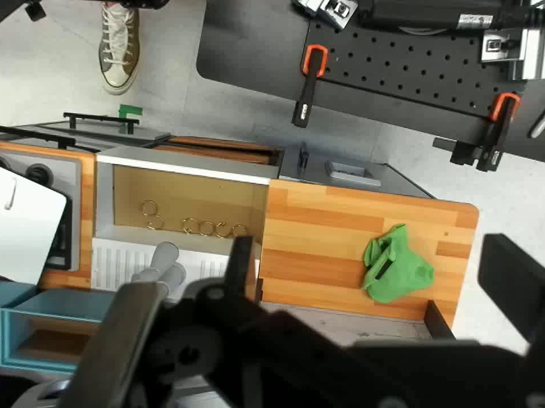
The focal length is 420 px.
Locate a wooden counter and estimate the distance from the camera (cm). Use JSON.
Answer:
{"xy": [312, 244], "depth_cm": 79.7}

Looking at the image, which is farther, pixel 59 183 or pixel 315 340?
pixel 59 183

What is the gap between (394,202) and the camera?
30.06 inches

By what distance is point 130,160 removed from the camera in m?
0.852

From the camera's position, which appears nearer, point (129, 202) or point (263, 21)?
point (263, 21)

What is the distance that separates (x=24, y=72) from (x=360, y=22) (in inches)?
48.47

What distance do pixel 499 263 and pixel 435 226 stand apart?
0.659m

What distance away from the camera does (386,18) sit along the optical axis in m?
0.538

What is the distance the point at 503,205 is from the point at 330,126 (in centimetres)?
66.4

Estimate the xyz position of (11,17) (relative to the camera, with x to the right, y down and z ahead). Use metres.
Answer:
(-0.801, -0.575, 1.346)

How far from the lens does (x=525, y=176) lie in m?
1.360

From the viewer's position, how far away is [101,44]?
122.1 centimetres

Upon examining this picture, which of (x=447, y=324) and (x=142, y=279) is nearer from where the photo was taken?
(x=142, y=279)

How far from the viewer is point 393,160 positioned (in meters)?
1.379

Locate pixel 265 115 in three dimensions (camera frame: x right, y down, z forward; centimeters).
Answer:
(-2.2, -29.2, 137.4)

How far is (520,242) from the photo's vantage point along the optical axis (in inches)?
55.85

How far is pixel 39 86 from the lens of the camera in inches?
54.68

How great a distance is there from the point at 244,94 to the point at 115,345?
1.325 m
